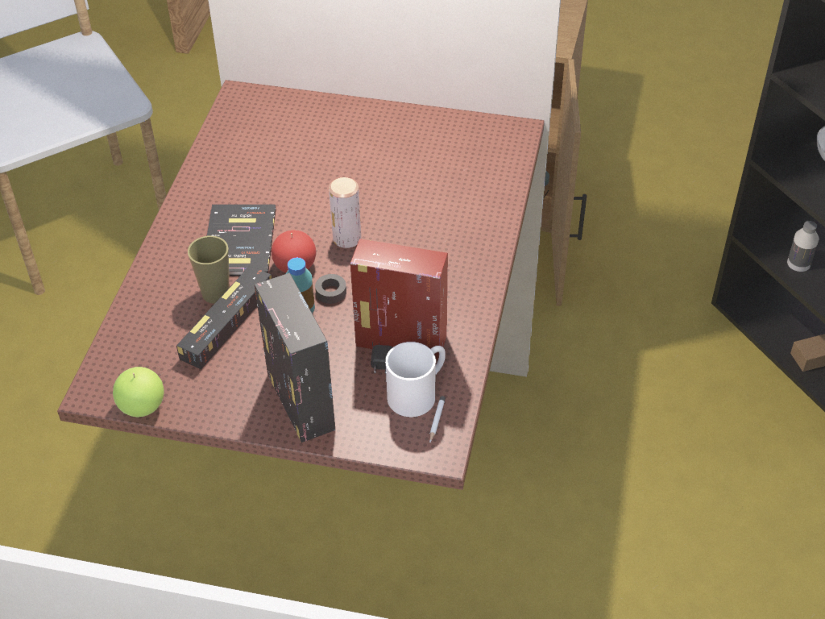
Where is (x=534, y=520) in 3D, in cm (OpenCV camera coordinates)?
(28.0, 48.3, 290.4)

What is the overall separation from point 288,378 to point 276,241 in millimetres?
383

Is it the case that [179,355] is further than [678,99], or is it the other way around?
[678,99]

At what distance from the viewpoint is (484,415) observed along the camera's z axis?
310.9 cm

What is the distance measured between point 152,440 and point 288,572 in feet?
1.67

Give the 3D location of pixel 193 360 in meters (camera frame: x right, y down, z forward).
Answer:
(-0.369, 0.086, 2.140)

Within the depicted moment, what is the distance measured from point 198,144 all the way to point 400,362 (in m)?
0.74

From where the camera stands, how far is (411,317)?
2.09m

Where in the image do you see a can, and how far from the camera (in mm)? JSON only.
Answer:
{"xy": [345, 212], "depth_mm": 2269}

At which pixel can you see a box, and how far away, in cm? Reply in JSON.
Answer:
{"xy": [221, 319], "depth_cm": 217.5}

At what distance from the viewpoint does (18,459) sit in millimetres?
3034

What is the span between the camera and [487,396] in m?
3.15

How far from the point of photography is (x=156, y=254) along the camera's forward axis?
2.34 metres

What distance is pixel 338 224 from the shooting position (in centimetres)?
229.5

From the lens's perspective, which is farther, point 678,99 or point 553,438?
point 678,99

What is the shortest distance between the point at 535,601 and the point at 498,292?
2.764 feet

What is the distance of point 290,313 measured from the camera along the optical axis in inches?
76.12

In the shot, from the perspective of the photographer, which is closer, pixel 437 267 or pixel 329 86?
pixel 437 267

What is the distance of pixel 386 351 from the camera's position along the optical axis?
213.7cm
